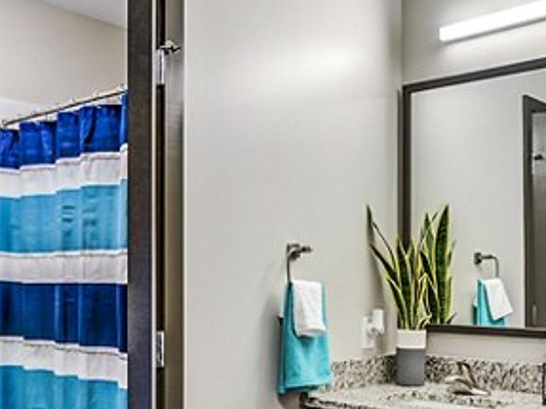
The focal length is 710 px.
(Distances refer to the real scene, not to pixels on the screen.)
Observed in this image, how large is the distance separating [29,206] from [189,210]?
0.93 meters

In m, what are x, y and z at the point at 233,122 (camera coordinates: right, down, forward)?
(-0.12, -0.25, 2.27)

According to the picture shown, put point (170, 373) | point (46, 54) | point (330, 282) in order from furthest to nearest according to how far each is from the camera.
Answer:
point (46, 54)
point (330, 282)
point (170, 373)

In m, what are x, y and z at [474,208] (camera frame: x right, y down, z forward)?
(0.78, 0.02, 2.71)

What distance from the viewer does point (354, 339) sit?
2.64 m

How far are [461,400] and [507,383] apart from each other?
0.80ft

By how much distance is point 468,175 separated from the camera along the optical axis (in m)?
2.74

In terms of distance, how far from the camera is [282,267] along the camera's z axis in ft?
7.85

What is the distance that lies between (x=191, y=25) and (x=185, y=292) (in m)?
0.79

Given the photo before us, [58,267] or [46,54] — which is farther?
[46,54]

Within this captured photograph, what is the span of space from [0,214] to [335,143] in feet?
4.46

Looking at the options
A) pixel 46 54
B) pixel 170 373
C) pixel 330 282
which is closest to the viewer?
pixel 170 373

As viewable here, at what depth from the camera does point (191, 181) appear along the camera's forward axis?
7.02 ft

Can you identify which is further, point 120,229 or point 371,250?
point 371,250

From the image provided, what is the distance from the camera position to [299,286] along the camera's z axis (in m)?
2.32

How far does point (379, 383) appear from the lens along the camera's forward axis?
2.69m

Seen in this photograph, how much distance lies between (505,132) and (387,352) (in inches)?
38.0

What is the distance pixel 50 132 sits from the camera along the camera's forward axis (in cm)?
268

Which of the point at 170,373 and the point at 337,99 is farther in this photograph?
the point at 337,99

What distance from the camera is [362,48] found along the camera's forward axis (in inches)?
110

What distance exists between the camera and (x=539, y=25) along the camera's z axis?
2582 millimetres

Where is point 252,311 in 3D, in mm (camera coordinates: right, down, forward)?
(-66, 345, 2275)

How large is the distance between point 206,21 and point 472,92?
1.10 metres
